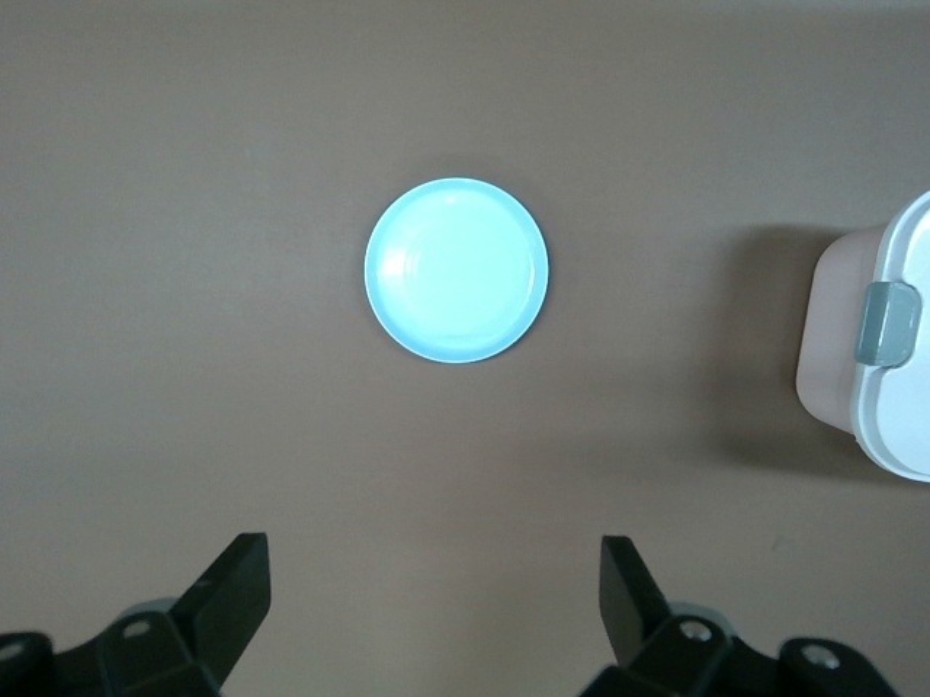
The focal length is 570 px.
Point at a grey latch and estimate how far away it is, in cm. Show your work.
Pixel: (888, 324)
Edge pixels: (881, 367), (896, 282)
Size in pixels = √((896 − 881)² + (367 − 282)²) = 86 px
Real size ≈ 6.5 cm
Depth = focal length × real size / size in pixels = 570 × 6.5 / 86 = 43.1 cm
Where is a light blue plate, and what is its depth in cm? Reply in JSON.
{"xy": [457, 270], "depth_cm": 58.1}
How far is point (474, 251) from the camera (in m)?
0.58
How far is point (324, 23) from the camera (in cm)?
56.7
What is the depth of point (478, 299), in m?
0.58
